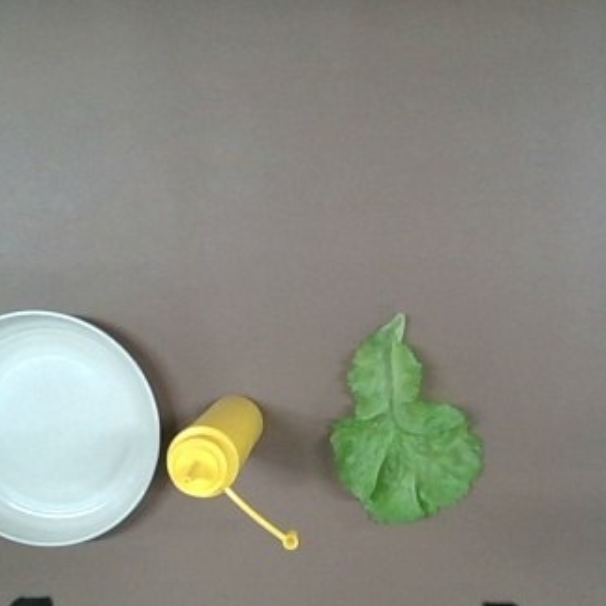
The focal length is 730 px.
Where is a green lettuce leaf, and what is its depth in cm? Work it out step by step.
Location: (406, 451)
Opposite edges: (352, 365), (440, 507)
Size in pixels = √((440 - 352)² + (507 - 365)²) = 167 px
True size ≈ 13.7 cm
Distance = focal length × true size / size in pixels = 730 × 13.7 / 167 = 59.9 cm
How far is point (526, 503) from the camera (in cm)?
61.0
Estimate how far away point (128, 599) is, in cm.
63.7
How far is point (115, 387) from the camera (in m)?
0.611
